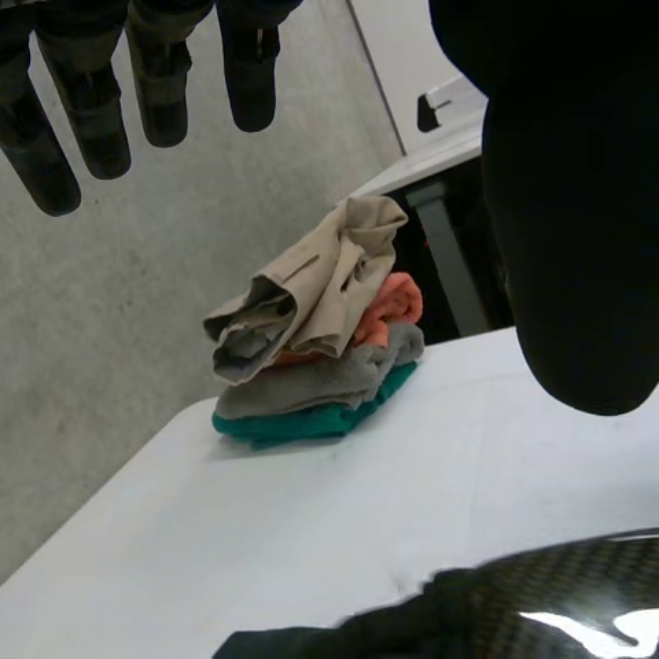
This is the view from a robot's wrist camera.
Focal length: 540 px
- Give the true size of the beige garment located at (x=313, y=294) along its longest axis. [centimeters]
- about 25.7 cm
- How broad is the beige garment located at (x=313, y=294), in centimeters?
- about 11.0 cm
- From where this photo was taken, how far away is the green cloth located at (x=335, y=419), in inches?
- about 22.8 in
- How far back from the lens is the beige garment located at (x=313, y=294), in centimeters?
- about 53.6 cm
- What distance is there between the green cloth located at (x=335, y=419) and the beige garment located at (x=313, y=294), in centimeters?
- about 14.0 cm
